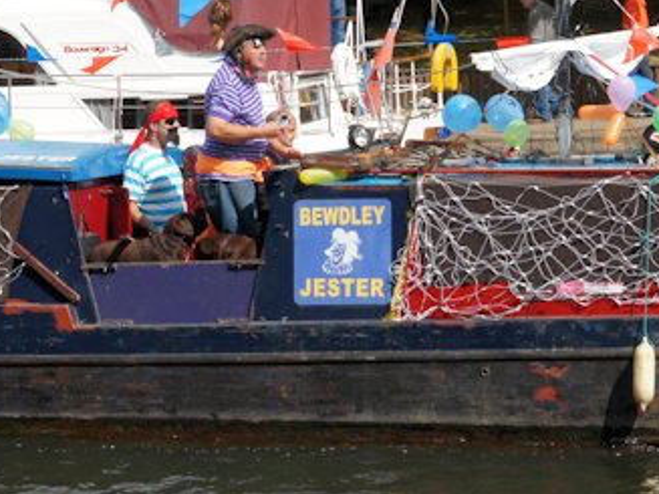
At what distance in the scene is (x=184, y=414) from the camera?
15.7 meters

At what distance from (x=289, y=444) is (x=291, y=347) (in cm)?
68

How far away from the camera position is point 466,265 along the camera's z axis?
49.9 ft

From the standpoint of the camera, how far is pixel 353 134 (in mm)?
20448

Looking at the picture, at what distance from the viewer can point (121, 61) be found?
24468mm

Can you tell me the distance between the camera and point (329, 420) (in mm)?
15510

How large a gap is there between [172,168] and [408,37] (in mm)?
18491

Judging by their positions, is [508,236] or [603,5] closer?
[508,236]

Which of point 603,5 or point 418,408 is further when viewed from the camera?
point 603,5

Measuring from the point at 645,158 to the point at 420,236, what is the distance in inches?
64.1

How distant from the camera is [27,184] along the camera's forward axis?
52.2ft

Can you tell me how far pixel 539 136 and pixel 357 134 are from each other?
6222 millimetres

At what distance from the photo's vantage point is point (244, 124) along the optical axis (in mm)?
15715

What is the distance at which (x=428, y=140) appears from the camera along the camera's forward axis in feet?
58.4

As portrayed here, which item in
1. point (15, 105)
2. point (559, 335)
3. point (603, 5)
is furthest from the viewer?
point (603, 5)

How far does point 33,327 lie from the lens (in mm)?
15879

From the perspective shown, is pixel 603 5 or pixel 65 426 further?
pixel 603 5

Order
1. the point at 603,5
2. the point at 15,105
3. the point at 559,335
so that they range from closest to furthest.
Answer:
the point at 559,335, the point at 15,105, the point at 603,5

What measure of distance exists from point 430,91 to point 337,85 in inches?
151

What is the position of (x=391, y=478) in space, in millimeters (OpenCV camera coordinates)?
(378, 1401, 14978)

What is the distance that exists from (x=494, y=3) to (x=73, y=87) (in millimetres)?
15869

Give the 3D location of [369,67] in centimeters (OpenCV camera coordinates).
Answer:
(41, -180, 2464)

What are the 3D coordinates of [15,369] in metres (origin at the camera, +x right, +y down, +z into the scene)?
(-2.04, 0.80, 16.00)
